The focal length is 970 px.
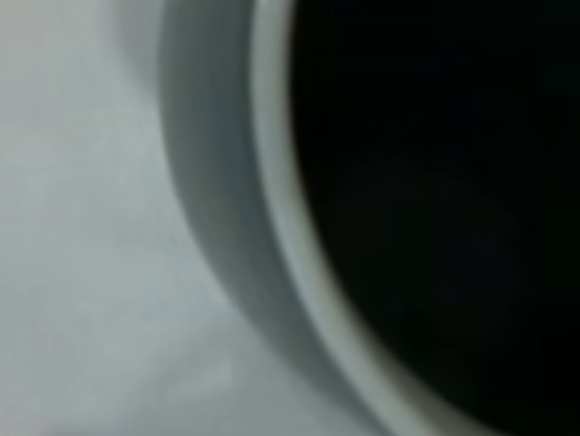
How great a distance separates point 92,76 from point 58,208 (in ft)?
0.079

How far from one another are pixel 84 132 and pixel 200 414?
0.056 meters

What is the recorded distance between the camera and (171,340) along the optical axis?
0.585 feet

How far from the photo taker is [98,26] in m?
0.171

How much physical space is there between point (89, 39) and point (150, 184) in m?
0.027

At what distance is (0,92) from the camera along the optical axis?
169mm

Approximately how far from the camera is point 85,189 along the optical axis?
173 millimetres

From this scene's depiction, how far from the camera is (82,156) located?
0.565ft

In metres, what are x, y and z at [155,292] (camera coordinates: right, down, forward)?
(-0.025, 0.013, 0.177)

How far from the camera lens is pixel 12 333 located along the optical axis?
17.4cm

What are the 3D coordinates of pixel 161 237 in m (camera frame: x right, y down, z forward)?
(-0.023, 0.003, 0.176)

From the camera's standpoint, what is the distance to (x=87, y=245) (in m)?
0.174

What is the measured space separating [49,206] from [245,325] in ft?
0.138

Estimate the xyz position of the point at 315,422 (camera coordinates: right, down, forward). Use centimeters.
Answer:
(0.5, 3.9, 18.4)

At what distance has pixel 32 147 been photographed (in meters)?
0.171

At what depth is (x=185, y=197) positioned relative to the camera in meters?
0.179

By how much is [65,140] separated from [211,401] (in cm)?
5.5
